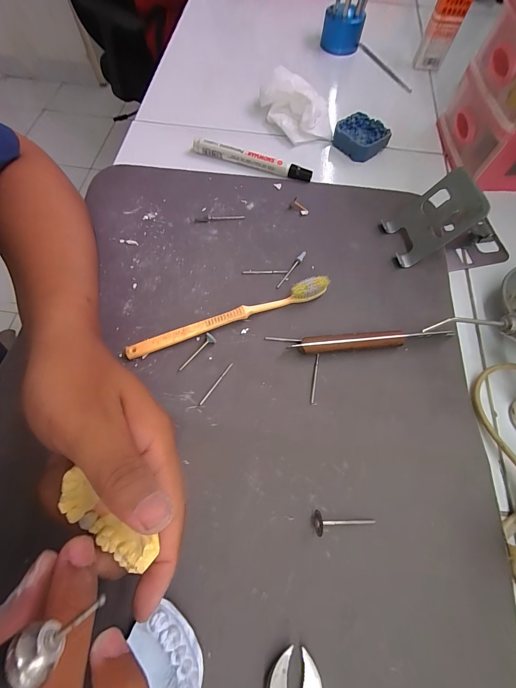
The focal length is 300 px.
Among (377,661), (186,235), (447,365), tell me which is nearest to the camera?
(377,661)

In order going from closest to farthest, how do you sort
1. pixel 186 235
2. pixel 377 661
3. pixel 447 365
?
pixel 377 661
pixel 447 365
pixel 186 235

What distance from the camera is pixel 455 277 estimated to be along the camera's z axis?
0.300 m

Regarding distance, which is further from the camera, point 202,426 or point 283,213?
point 283,213

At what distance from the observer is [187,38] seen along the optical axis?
0.539m

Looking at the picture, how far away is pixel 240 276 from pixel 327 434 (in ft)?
0.542

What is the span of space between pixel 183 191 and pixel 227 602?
369 mm

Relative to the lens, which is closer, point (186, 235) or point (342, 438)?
point (342, 438)

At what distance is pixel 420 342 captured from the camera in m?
0.268

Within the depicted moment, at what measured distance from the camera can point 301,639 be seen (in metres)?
0.184

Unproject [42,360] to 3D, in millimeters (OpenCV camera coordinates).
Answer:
(-106, 8, 146)

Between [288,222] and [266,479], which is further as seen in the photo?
[288,222]

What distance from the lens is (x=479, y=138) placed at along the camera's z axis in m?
0.325

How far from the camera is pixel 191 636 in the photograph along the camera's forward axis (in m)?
0.181

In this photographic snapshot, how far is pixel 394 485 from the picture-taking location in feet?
0.715

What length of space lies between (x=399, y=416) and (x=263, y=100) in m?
0.407

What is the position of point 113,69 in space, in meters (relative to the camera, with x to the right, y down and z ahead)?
(-0.510, -0.966, 1.042)

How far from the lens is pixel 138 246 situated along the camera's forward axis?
298 mm

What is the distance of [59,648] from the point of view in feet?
0.294

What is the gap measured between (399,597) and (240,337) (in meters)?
0.215

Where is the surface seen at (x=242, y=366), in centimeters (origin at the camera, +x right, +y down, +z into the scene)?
(-1.4, 1.9, 25.3)

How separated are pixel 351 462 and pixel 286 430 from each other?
0.177 feet

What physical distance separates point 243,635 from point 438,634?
0.125 meters
